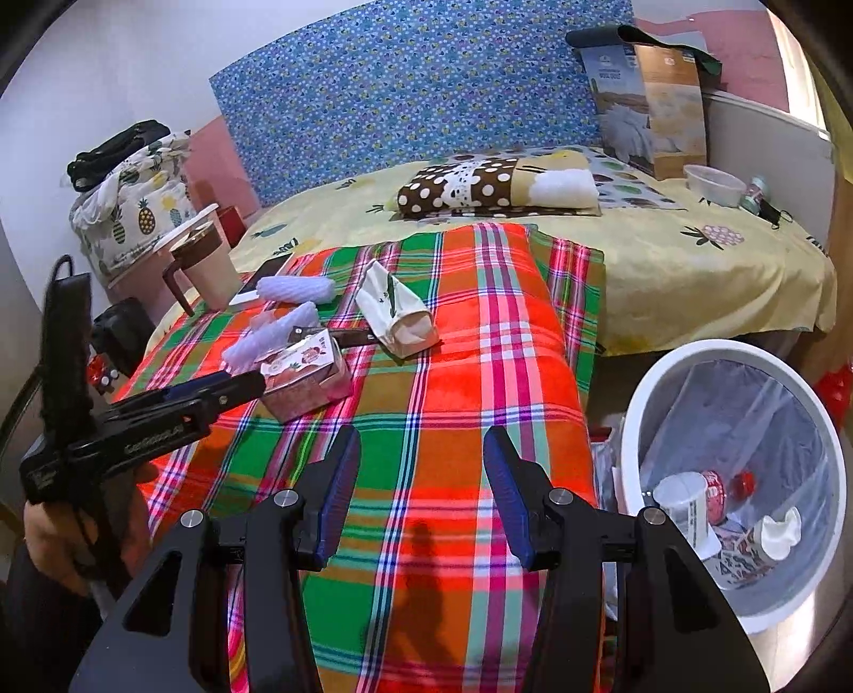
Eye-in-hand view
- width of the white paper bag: 0.048 m
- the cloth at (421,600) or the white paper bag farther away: the white paper bag
